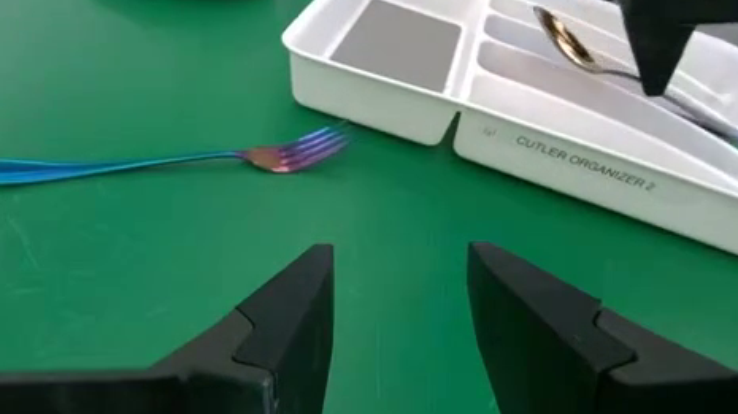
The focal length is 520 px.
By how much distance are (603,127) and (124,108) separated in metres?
0.328

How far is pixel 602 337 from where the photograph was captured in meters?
0.068

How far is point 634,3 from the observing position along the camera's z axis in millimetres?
262

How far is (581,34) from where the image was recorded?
1.624 ft

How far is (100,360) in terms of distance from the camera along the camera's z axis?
211 mm

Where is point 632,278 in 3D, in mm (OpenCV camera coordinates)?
(163, 44, 325)

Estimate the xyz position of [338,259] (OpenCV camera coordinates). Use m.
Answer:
(-0.017, 0.028, 0.279)

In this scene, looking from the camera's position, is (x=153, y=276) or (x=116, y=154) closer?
(x=153, y=276)

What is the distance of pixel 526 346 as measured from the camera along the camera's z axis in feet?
0.258

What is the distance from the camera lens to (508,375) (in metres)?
0.085

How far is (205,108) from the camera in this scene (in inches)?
13.34

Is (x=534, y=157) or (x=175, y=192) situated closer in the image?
(x=175, y=192)

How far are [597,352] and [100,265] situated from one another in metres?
0.235

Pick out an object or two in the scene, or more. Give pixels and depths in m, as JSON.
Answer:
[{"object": "blue handle", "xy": [161, 162], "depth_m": 0.291}, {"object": "spoon", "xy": [570, 45], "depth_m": 0.447}]

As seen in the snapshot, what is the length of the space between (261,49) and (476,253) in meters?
0.354

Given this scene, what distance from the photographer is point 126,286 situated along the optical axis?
237mm

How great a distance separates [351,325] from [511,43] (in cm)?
31.8
